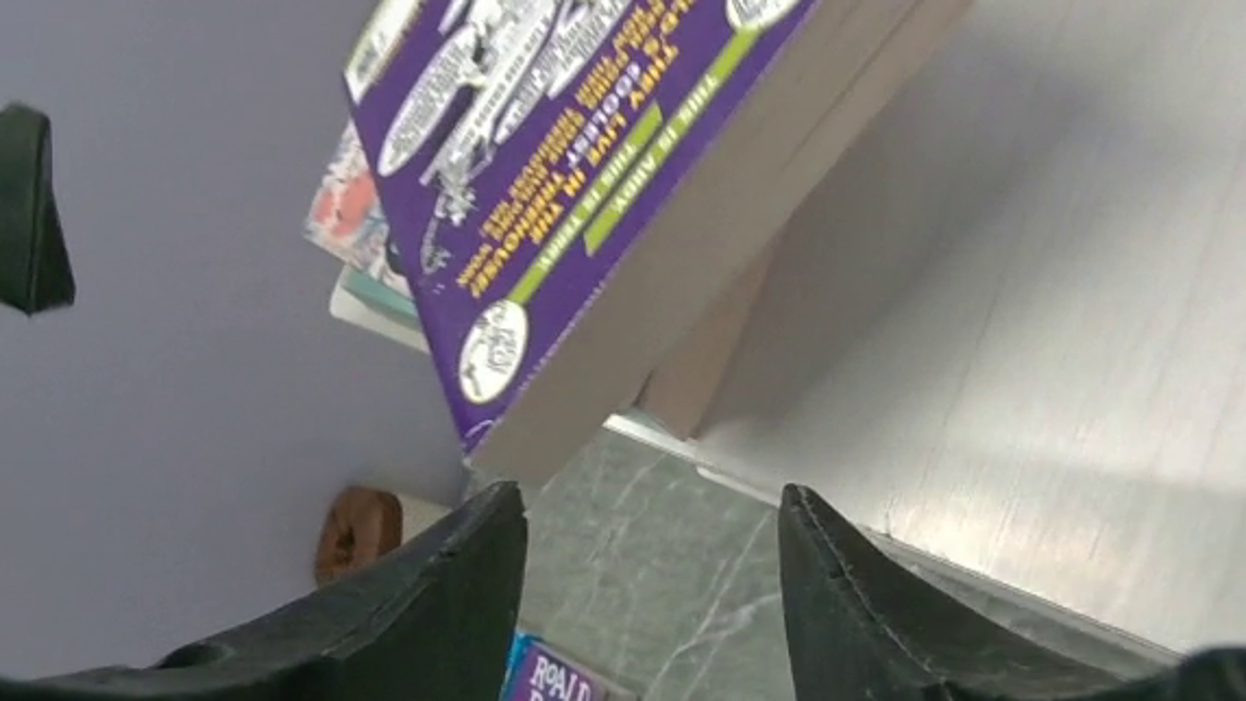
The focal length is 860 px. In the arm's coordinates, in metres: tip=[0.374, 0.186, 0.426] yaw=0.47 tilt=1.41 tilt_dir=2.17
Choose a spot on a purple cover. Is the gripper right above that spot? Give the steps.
Purple cover: at (543, 79)
Going straight down, the gripper lands at: (827, 580)
Offset right in the picture ≈ -0.020 m
Offset up in the picture ≈ 0.106 m
Picture right, in the arm's axes = (cos(yaw), sin(yaw)) = (cos(0.47), sin(0.47)) = (0.892, 0.453)
Picture up, in the arm's axes = (-sin(yaw), cos(yaw)) = (-0.453, 0.892)
Move = offset right × picture right + offset up × picture up = -0.020 × (0.892, 0.453) + 0.106 × (-0.453, 0.892) = (-0.066, 0.085) m
Goal = tip + move = (0.374, 0.186) + (-0.066, 0.085) = (0.308, 0.271) m
Length of the move = √((-0.066)² + 0.085²) = 0.108 m
Lined up (within 0.02 m)? 0.108 ≥ 0.02, so no
